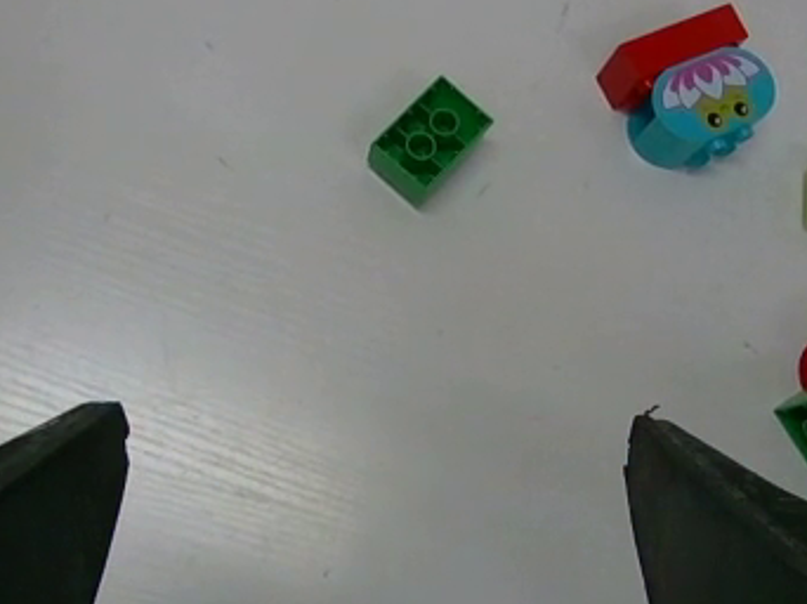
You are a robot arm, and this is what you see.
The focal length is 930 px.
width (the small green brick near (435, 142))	0.033 metres
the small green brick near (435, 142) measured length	0.052 metres
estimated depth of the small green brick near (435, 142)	0.396 metres
